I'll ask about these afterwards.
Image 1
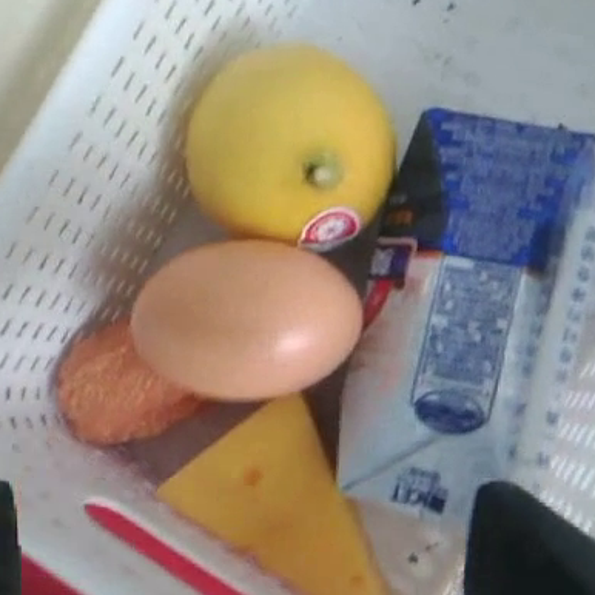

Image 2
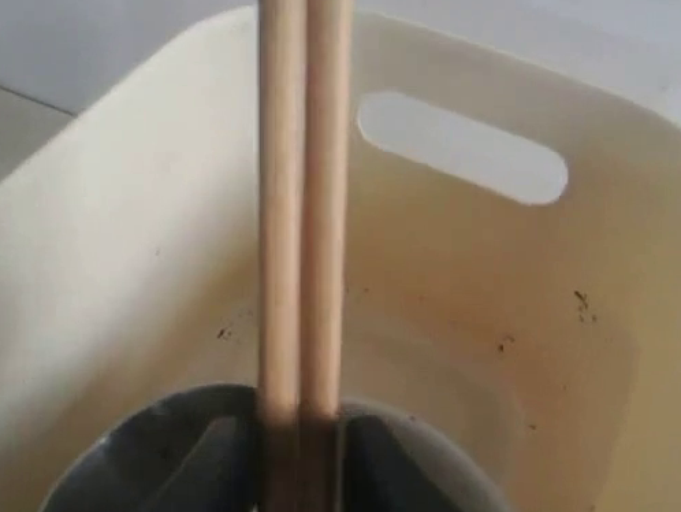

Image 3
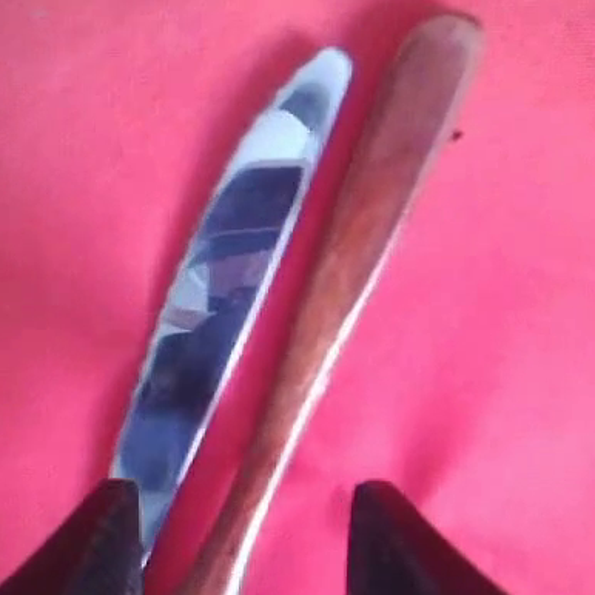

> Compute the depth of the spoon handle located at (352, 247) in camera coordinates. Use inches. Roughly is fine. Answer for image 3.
5 inches.
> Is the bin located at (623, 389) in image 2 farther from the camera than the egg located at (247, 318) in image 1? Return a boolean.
True
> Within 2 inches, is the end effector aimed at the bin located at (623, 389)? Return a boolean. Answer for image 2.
False
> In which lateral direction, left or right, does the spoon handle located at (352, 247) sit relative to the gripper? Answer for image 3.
Right.
